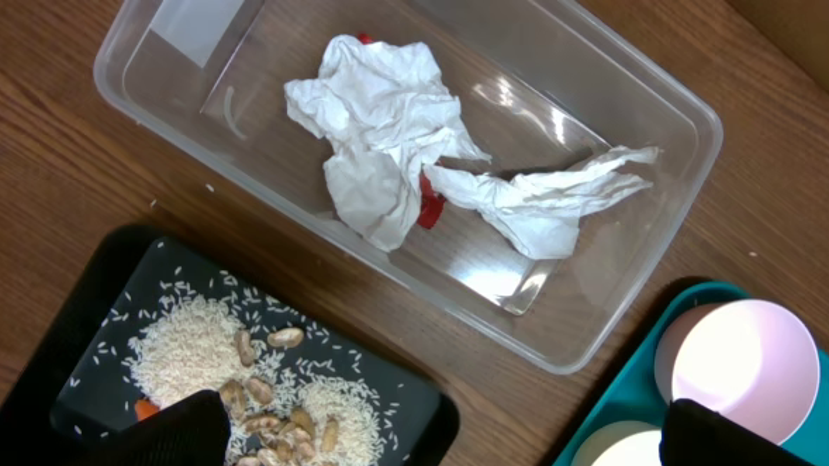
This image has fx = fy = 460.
hand lateral shift for the black tray at (x=83, y=389):
left 10.4 inches
the black tray at (x=83, y=389) distance to camera:
13.0 inches
